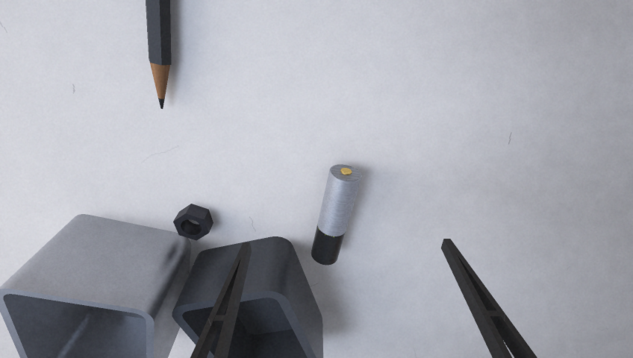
What's the range from the camera to the bin at x=101, y=280?
(A) 16 cm
(B) 5 cm
(C) 7 cm
(D) 10 cm
Answer: A
Which one is more distant from the lens: the tray at x=256, y=316 or the point at x=332, y=28?
(A) the point at x=332, y=28
(B) the tray at x=256, y=316
Answer: B
How far off is the nut at x=192, y=227 from whoever took this picture?
(A) 35 cm
(B) 19 cm
Answer: B
How far back from the lens is the point at x=497, y=266?
(A) 22 cm
(B) 13 cm
Answer: A
Need the closer of the battery at x=335, y=212 and the point at x=578, y=289 to the camera.
(A) the battery at x=335, y=212
(B) the point at x=578, y=289
Answer: A
